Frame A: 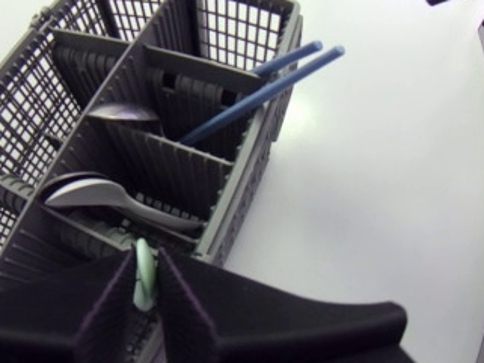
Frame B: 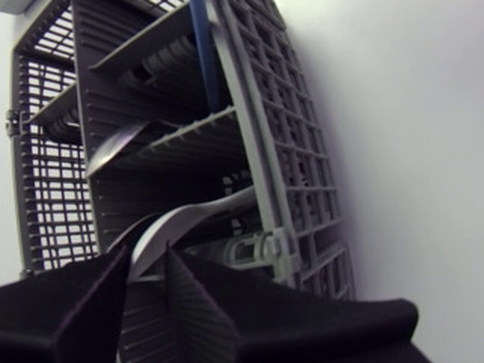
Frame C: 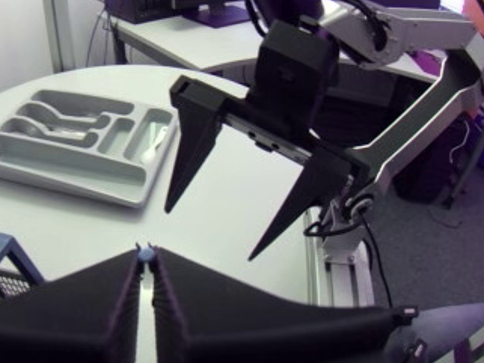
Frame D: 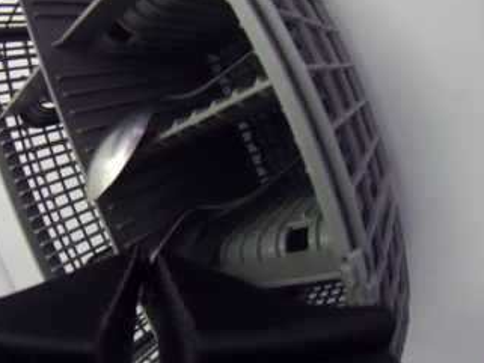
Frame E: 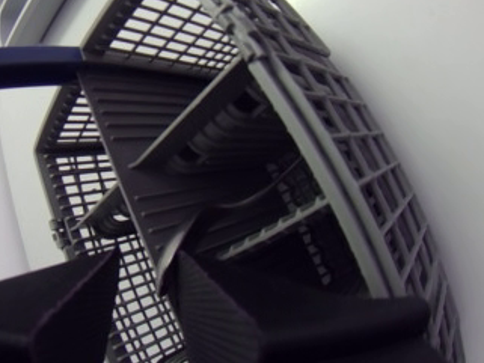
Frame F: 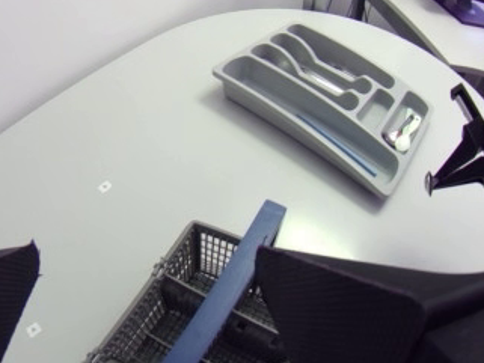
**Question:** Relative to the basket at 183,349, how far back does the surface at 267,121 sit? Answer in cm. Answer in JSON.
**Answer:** {"estimate_cm": 40.9}

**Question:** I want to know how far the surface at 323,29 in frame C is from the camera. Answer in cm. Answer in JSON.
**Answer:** {"estimate_cm": 24.3}

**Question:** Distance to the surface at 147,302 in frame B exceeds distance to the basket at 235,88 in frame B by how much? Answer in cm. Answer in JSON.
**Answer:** {"estimate_cm": 3.9}

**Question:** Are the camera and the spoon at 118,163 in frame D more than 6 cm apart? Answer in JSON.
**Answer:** {"estimate": true}

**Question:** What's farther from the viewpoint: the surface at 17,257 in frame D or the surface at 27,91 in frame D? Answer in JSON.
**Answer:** {"estimate": "surface at 17,257 in frame D"}

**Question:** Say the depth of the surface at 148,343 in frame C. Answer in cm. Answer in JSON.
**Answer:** {"estimate_cm": 38.9}

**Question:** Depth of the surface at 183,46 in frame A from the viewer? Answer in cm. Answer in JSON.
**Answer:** {"estimate_cm": 21.5}

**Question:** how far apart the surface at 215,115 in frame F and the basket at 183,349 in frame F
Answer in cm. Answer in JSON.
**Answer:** {"estimate_cm": 46.8}

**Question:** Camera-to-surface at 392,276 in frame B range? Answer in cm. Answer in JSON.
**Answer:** {"estimate_cm": 18.4}

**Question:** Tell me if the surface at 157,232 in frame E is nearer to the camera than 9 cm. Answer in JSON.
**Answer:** {"estimate": false}

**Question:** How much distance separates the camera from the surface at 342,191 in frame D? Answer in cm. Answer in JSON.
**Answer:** {"estimate_cm": 8.2}

